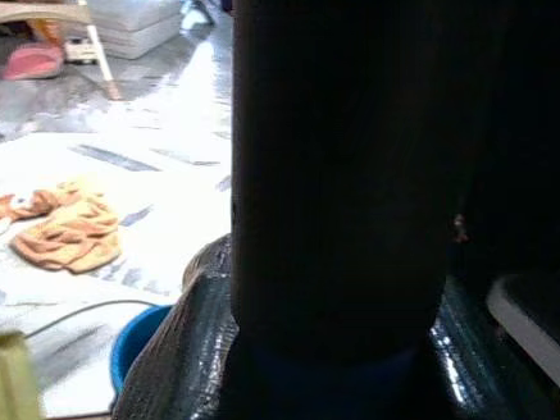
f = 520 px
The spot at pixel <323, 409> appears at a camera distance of 6 cm.
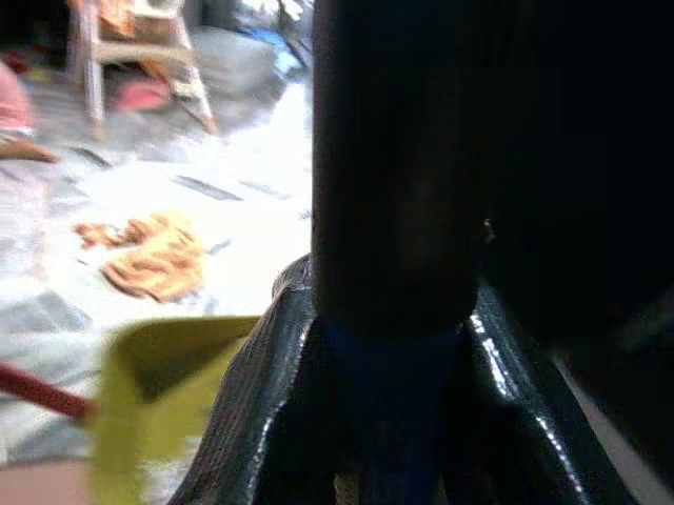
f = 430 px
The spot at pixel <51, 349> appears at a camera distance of 97 cm.
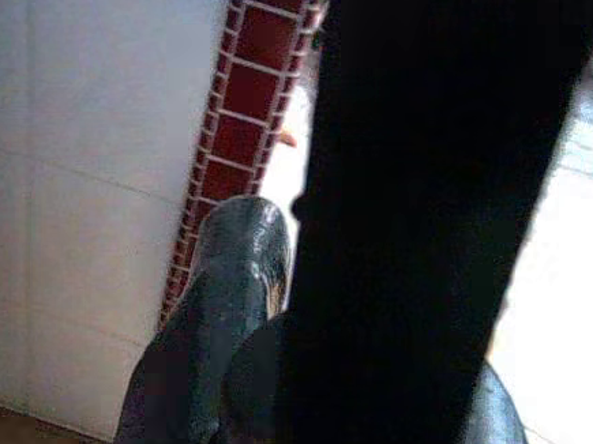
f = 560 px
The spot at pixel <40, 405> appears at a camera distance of 80 cm.
